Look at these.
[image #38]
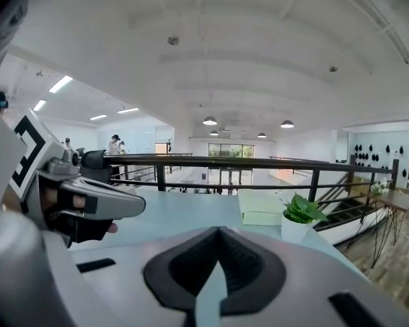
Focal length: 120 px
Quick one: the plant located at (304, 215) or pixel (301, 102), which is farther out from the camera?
Pixel (301, 102).

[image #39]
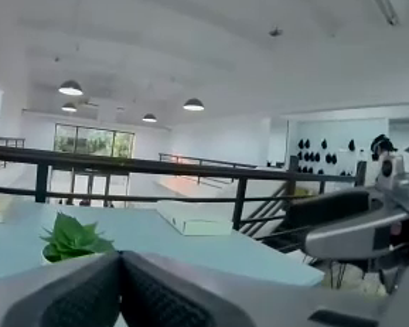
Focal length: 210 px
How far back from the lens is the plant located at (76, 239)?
~0.4 m.

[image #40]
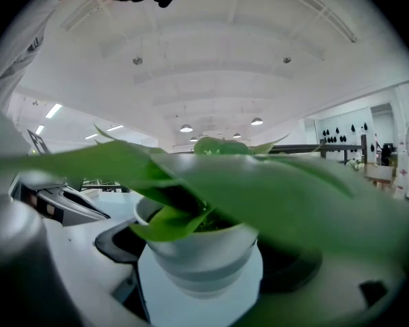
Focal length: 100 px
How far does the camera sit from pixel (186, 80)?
~3.0 m.

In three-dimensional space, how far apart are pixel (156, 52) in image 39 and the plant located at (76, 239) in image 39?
~5.3 m.

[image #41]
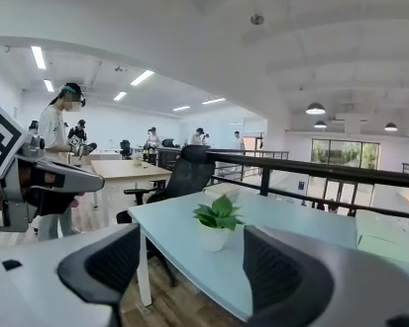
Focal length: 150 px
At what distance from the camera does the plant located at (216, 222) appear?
~0.4 m.

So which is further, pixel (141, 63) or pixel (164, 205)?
Pixel (141, 63).

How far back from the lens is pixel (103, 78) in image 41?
~4.2 m.

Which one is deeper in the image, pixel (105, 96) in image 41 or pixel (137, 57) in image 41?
Pixel (105, 96) in image 41.

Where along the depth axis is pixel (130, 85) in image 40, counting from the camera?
~2.4 m.

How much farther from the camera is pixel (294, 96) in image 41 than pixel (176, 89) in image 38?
1.0 m.

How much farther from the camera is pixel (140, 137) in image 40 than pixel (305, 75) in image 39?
0.8 m.

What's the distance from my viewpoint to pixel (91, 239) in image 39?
~0.4 m.

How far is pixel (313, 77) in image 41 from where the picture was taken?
~3.8 m.

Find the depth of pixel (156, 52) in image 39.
~4.7 m.

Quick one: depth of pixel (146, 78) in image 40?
~2.5 m.

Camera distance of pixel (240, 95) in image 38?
~4.3 m.

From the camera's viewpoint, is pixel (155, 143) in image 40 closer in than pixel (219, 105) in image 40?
No.

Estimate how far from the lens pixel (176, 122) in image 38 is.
~5.3 m.

